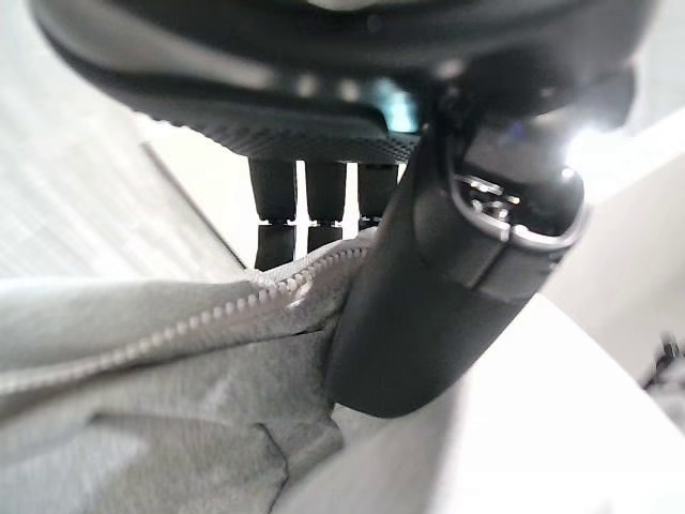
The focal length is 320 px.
Distance, point [277, 465] to point [450, 451]? Give it in centimeters. Roughly is fine. Say it as you would aloud. -> Four centimetres.
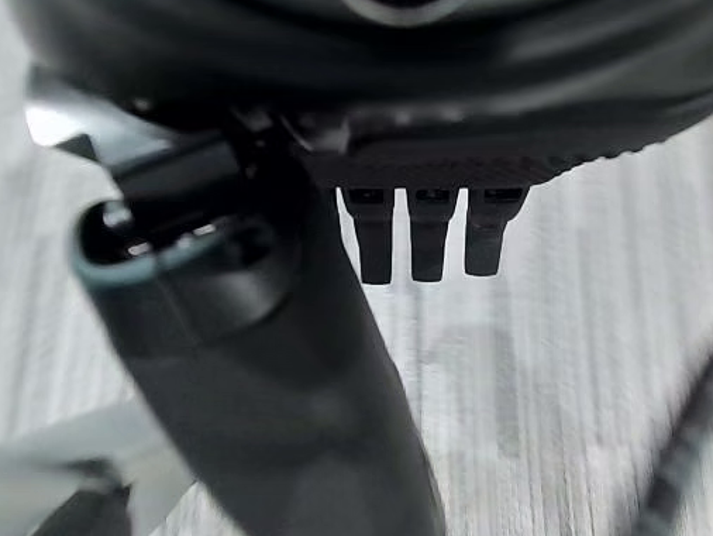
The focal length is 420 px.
Distance, point [616, 282] to point [6, 68]? Give it in centimeters. Roughly is fine. Say it as you would aloud. -> One hundred three centimetres.
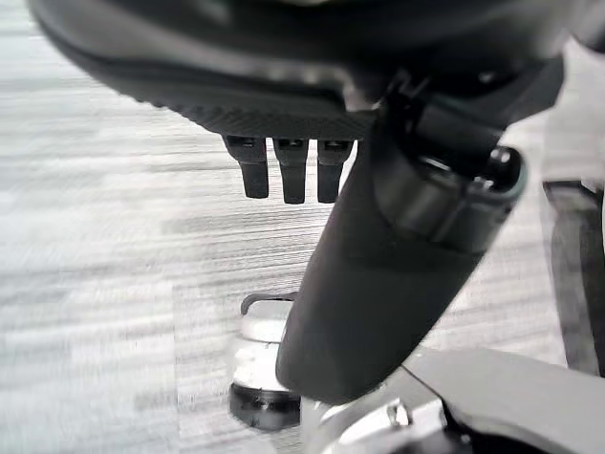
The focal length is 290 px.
Distance, point [177, 281] to point [18, 381]? Give it in centimeters. Roughly is fine. Say it as you would aloud. -> Thirty centimetres.
